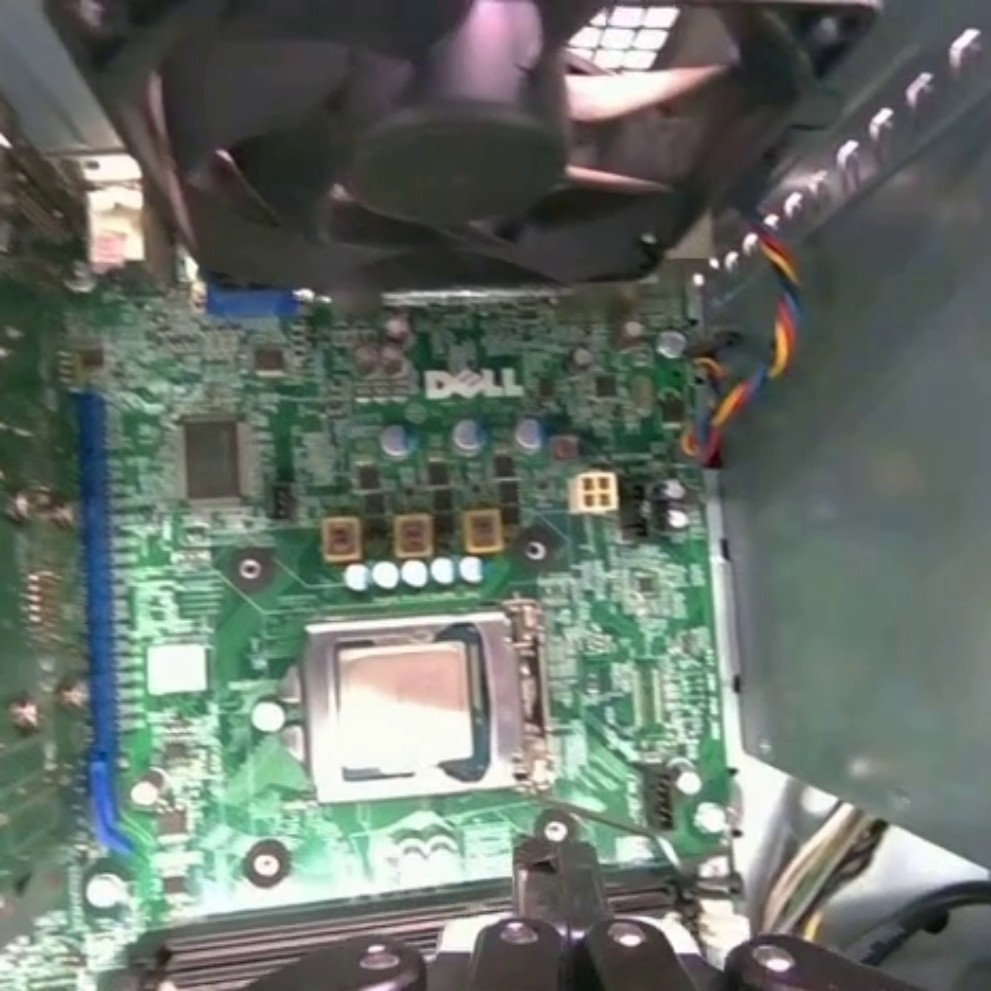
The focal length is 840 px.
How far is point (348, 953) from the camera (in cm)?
9.7
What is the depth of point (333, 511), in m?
0.22
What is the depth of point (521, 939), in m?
0.10
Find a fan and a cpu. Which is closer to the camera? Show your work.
Fan: pixel (443, 128), depth ≈ 11.8 cm
Cpu: pixel (403, 704), depth ≈ 21.4 cm
Compare the depths: 11.8 < 21.4
Closer to the camera: fan
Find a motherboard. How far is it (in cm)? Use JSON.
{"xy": [250, 572], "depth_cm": 21.8}
